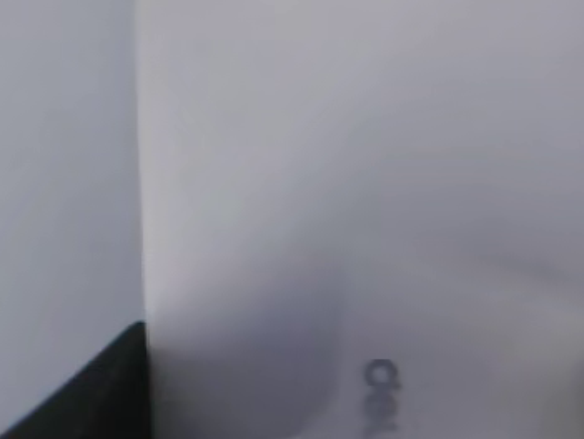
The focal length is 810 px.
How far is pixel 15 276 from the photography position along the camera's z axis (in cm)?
16.0

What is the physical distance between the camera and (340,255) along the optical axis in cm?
10.1

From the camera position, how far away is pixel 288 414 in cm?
10.8

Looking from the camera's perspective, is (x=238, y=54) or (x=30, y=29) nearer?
(x=238, y=54)

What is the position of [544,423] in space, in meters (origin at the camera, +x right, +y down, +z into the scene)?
(0.033, 0.027, 0.105)

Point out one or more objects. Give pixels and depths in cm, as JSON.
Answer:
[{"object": "eraser", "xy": [390, 127], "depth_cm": 9.7}]

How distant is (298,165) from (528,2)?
33mm

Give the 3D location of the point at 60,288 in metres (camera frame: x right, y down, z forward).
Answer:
(-0.043, 0.013, 0.159)

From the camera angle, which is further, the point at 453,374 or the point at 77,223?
the point at 77,223

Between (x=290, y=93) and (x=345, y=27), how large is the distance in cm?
1.0

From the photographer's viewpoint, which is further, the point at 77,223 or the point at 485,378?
the point at 77,223

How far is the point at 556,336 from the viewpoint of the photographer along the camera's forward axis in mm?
102

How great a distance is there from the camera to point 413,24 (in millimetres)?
95

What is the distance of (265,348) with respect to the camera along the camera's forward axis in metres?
0.105

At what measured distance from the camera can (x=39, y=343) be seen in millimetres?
164

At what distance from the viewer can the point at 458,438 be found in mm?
106

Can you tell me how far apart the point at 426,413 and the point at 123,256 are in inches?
2.79

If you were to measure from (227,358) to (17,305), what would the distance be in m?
0.071
